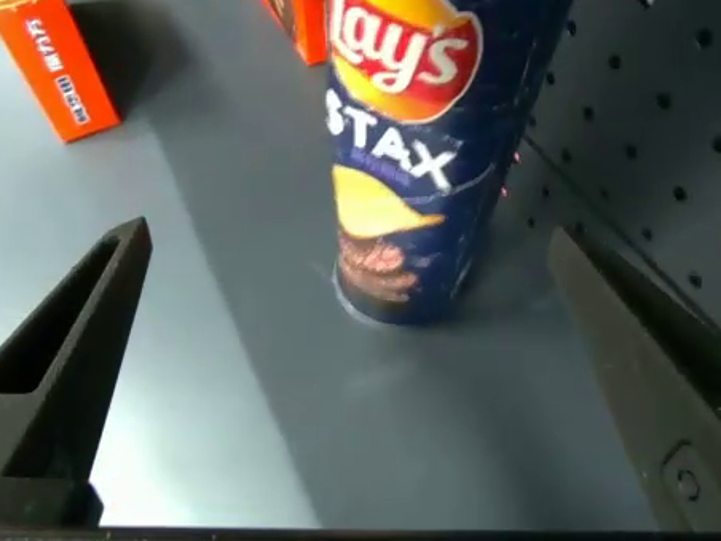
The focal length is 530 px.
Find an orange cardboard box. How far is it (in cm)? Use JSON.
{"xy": [48, 47], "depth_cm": 30.9}
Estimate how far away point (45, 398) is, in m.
0.075
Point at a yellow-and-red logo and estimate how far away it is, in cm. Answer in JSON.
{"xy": [402, 47], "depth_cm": 14.1}
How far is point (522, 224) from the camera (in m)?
0.301
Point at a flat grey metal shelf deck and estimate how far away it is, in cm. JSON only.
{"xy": [222, 398], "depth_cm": 26.8}
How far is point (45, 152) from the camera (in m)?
0.370
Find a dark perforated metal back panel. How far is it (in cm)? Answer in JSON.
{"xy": [718, 110], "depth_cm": 17.5}
